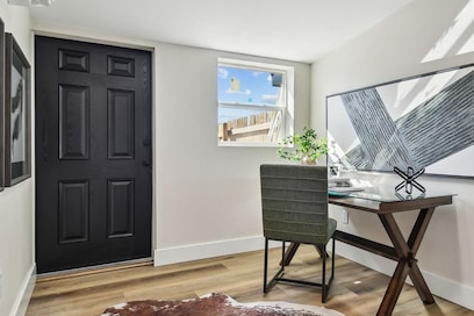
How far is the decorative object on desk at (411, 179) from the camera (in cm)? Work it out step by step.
Opposite edges: (393, 170), (425, 170)
Actual size ≈ 24.3 cm
Size in pixels = 425 - 393 = 32 px
Focal length ≈ 330 px
Distance from the camera = focal length * actual size / size in pixels = 330 * 24.3 / 32 = 250.6 cm
